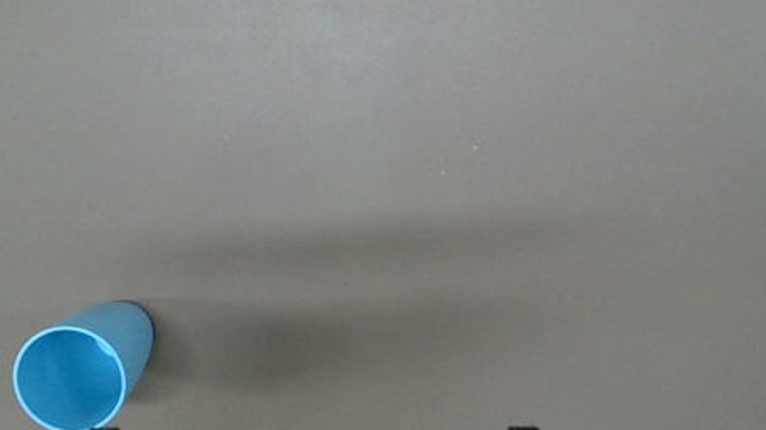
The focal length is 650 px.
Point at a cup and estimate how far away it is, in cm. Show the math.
Pixel: (78, 368)
Edges: (20, 404), (152, 338)
Apparent size = sqrt((152 - 20)^2 + (404 - 338)^2) = 148 px
Real size: about 10.9 cm
Distance from the camera = focal length * real size / apparent size = 650 * 10.9 / 148 = 47.9 cm
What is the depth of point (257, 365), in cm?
56.4
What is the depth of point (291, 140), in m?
0.533
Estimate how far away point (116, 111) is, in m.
0.528
